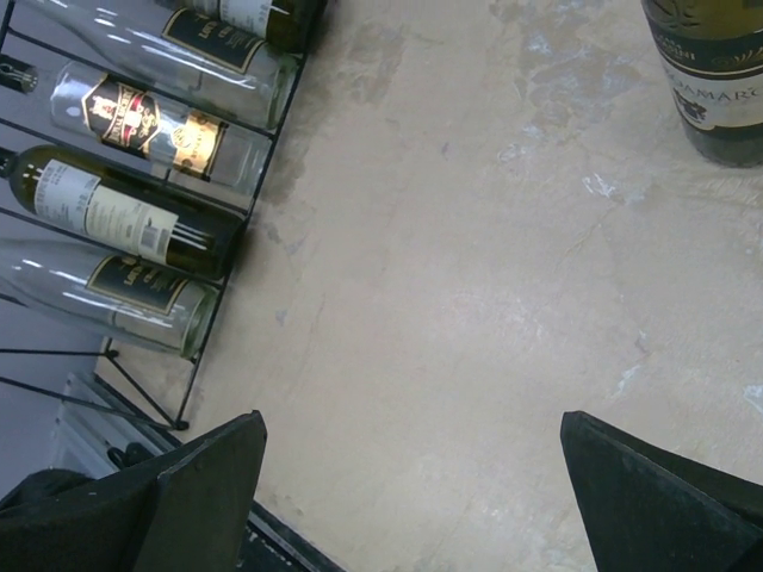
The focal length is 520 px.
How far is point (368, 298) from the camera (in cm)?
46.6
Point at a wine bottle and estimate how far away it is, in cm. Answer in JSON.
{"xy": [115, 294], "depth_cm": 50.0}
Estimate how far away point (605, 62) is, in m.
0.375
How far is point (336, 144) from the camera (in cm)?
51.7
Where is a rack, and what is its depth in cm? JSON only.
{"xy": [174, 422], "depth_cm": 58.4}
